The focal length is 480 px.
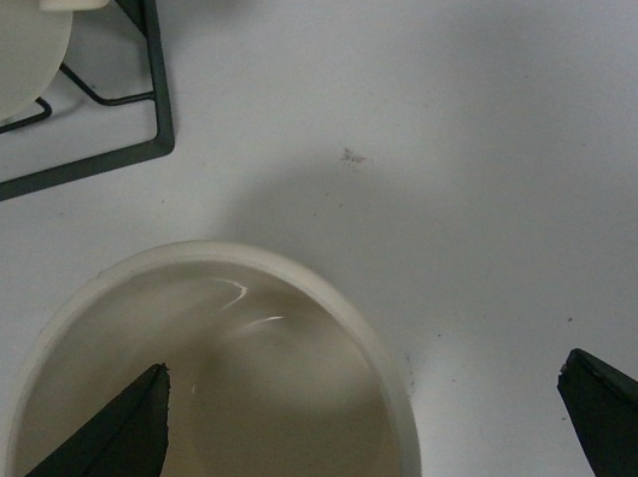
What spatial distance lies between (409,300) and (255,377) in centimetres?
6.6

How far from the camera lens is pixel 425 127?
19.6 centimetres

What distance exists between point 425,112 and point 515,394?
11.3 centimetres

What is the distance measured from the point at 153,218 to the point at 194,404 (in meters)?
0.081

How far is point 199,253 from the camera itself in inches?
4.34

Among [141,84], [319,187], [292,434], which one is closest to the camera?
[292,434]

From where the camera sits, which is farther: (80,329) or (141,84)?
(141,84)

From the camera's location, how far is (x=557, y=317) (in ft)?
0.562

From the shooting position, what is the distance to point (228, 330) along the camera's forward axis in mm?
185

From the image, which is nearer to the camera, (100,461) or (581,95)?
(100,461)

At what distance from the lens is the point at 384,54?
0.207 meters

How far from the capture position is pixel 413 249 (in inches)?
7.30

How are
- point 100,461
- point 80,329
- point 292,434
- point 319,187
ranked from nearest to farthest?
1. point 100,461
2. point 80,329
3. point 292,434
4. point 319,187

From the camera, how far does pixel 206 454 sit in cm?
17.7

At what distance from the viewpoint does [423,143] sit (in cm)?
19.4

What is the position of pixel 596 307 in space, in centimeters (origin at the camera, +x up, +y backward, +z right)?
(-2.5, -17.0, 9.8)

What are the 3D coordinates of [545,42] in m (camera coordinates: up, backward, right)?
(0.078, -0.196, 0.090)

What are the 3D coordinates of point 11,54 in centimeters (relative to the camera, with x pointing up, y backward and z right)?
(5.5, -14.1, -9.1)

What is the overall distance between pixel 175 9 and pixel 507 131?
16.3 cm

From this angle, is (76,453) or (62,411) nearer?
(76,453)

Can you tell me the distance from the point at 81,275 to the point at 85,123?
70 millimetres

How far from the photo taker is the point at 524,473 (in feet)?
0.528

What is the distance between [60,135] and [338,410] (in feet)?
0.573
